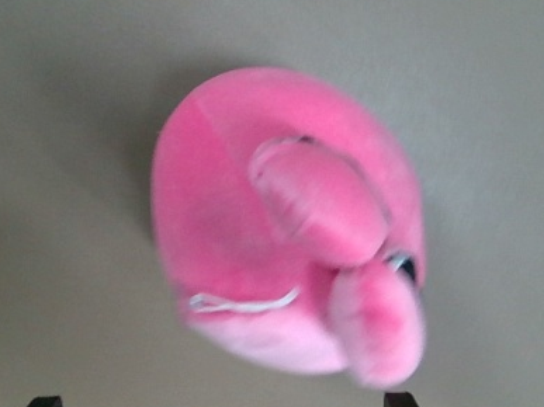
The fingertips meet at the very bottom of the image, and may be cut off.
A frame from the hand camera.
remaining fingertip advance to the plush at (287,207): 34mm
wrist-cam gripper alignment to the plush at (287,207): 20mm to the right, then 56mm up
